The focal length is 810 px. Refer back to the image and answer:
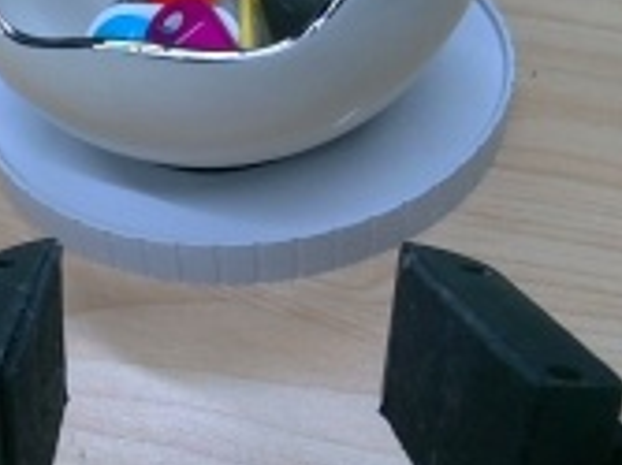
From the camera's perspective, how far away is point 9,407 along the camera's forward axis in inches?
2.79

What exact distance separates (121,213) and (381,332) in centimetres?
7.5

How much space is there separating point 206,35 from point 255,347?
0.080 m

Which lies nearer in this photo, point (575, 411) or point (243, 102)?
point (575, 411)

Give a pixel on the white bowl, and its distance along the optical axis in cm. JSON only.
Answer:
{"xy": [221, 1], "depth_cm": 23.4}

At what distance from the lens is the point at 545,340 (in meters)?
0.083

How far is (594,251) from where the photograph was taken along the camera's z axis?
0.226 metres

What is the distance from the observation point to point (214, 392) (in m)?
0.193

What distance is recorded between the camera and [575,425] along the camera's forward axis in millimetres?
77

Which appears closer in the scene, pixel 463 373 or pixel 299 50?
pixel 463 373

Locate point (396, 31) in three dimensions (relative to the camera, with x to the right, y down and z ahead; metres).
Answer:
(0.017, -0.043, 0.182)

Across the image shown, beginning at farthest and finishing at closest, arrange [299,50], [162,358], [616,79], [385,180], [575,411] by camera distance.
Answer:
[616,79] → [385,180] → [162,358] → [299,50] → [575,411]

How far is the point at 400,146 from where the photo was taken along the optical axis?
0.232 metres

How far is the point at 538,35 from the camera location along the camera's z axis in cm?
29.0

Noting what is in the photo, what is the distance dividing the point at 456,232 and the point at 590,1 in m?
0.122

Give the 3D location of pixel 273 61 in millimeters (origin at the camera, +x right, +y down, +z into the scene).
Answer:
(-8, -35, 169)

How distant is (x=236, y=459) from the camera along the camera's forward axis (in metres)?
0.182
